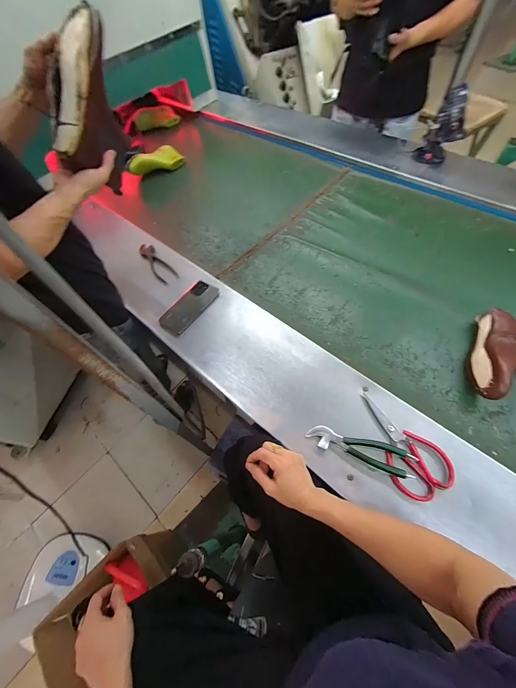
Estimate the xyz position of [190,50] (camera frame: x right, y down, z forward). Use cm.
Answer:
(-30.2, -131.4, 121.7)

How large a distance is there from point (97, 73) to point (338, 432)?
0.810 metres

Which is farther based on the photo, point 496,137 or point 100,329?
point 496,137

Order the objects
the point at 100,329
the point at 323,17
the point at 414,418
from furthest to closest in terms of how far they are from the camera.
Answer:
1. the point at 323,17
2. the point at 414,418
3. the point at 100,329

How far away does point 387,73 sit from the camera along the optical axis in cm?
111.6

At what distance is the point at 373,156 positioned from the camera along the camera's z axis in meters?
1.062

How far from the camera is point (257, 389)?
2.014 feet

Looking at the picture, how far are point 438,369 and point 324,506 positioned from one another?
0.417 meters

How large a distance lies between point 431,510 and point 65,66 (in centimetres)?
99.6

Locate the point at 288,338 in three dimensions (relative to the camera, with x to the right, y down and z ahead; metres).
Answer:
(0.073, -0.012, 0.656)

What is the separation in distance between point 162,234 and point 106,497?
1.190 meters

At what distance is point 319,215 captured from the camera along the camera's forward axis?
0.938 meters

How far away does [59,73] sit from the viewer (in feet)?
1.577

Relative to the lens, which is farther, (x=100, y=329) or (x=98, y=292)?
(x=98, y=292)

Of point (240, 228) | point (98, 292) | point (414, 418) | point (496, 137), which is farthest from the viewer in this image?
point (496, 137)

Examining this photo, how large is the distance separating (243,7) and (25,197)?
1.951 m

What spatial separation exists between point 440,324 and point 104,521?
4.938 feet

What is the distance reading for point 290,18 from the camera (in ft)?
4.544

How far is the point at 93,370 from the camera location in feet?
1.299

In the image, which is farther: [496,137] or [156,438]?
[496,137]

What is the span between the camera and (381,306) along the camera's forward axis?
740mm

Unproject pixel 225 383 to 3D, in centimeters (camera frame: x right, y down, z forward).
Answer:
(-7.3, 9.1, 62.0)

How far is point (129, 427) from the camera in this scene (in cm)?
139.1
